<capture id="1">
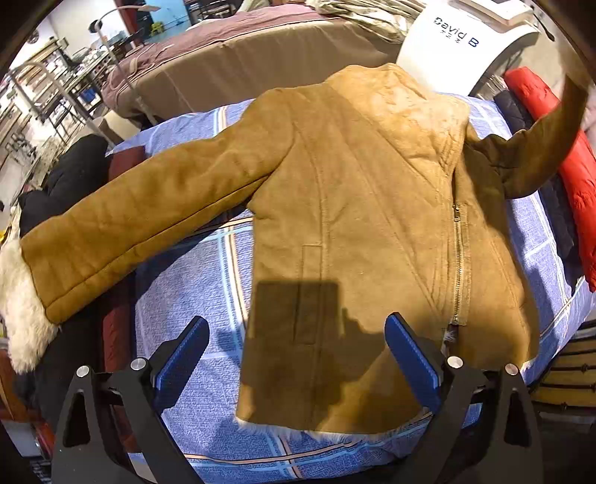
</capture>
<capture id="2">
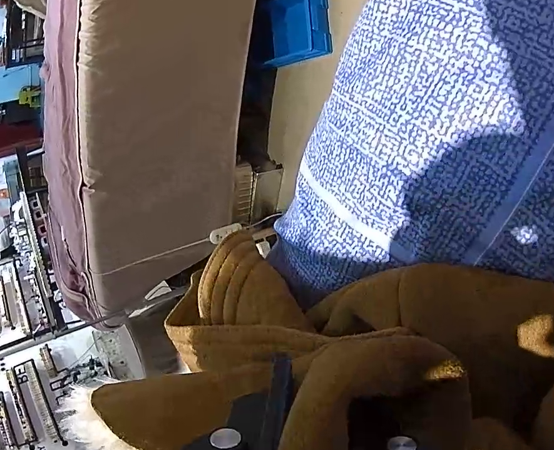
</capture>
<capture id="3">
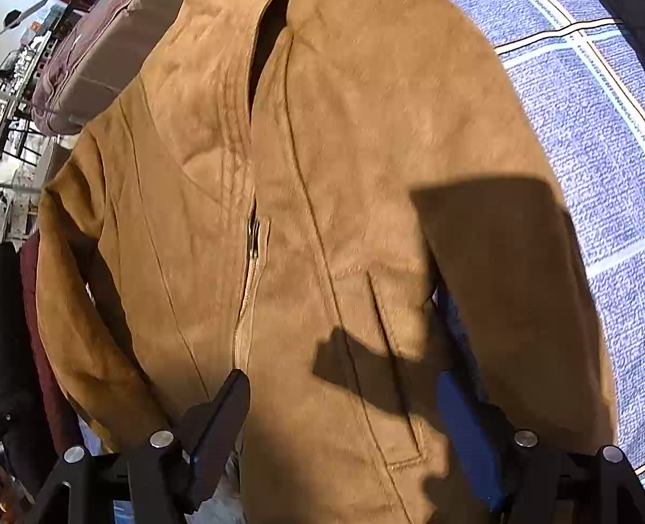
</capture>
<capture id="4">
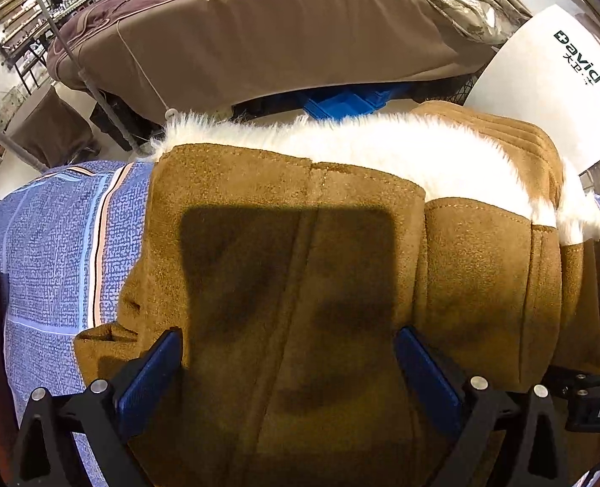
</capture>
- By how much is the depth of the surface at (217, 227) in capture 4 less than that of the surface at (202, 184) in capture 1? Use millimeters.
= 139
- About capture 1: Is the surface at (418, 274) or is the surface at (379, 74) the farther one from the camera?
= surface at (379, 74)
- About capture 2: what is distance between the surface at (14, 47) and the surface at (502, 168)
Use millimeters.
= 4966
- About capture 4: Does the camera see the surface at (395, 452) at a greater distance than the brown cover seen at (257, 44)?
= No
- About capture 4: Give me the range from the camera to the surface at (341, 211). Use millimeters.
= 109
